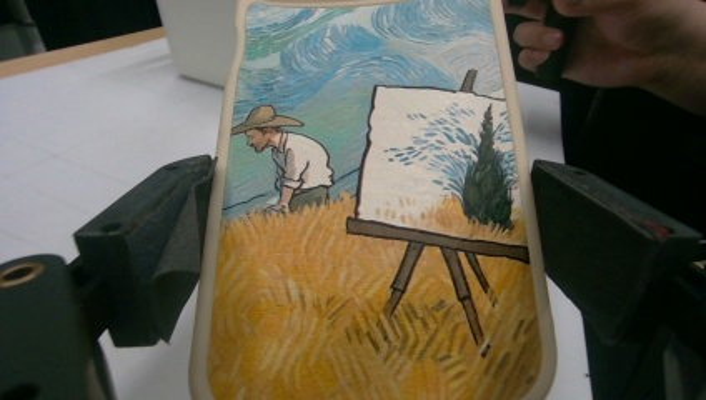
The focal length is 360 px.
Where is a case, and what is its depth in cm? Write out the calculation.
Position in the image: (375, 250)
Opposite edges: (212, 200), (531, 200)
Apparent size = 531 - 212 = 319 px
Real size ≈ 7.7 cm
Distance = focal length × real size / apparent size = 360 × 7.7 / 319 = 8.7 cm
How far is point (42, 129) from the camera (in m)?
0.28
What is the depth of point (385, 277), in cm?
7.9
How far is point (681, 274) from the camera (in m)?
0.06
